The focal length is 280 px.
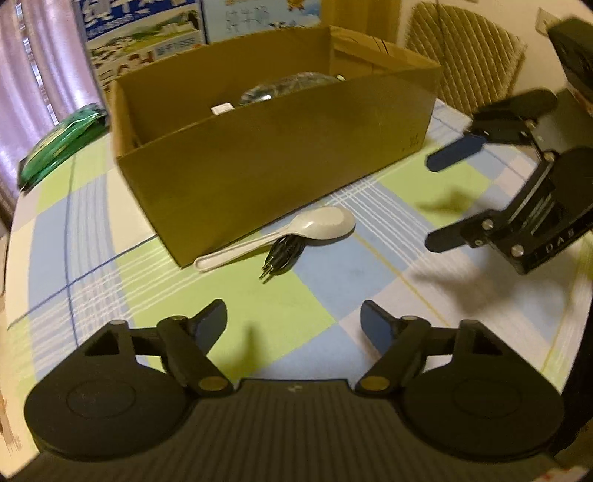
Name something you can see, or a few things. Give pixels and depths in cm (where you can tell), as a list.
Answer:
- coiled black cable (283,254)
- white plastic spoon (296,231): 23.9 cm
- green packet (59,144)
- brown cardboard box (281,163): 21.8 cm

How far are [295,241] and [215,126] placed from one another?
0.12 meters

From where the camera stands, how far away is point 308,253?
249 millimetres

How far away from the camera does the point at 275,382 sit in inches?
2.43

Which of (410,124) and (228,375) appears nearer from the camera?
(228,375)

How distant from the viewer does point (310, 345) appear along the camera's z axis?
0.20m

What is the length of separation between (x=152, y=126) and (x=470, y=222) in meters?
0.37

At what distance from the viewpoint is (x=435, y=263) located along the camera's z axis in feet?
0.77

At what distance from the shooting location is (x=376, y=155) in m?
0.29

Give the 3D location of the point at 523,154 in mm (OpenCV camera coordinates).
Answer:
(411, -150, 354)

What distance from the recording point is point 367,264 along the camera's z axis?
24.0cm

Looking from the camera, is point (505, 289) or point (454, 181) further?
point (454, 181)

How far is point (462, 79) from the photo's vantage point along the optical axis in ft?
2.22

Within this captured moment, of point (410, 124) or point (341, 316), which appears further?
point (410, 124)

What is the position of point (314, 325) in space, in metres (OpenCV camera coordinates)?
(0.015, 0.068, 0.207)

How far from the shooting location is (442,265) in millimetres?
234

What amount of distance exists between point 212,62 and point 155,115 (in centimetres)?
10.4

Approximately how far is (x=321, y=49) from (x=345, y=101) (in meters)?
0.25
